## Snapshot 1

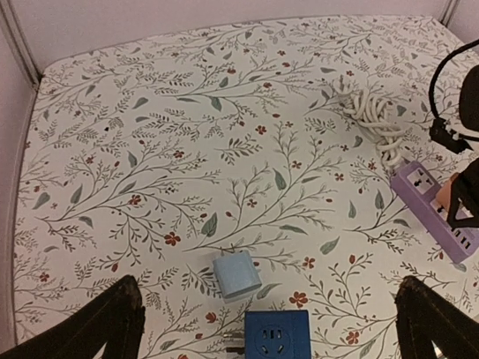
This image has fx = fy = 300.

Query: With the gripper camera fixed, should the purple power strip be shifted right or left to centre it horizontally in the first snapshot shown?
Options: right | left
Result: left
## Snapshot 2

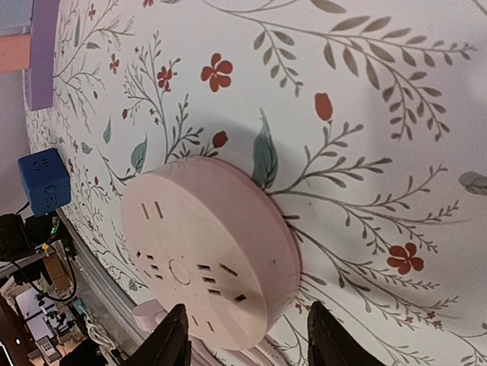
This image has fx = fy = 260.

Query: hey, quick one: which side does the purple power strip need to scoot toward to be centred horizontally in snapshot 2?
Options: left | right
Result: right
